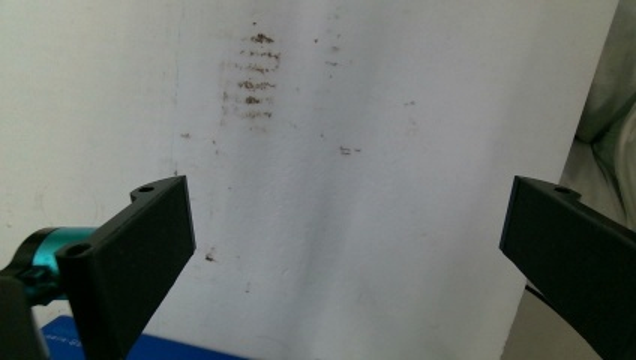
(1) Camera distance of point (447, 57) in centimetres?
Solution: 23.4 centimeters
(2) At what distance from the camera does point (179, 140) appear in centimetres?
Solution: 25.7 centimeters
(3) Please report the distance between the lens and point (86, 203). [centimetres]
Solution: 27.3 centimeters
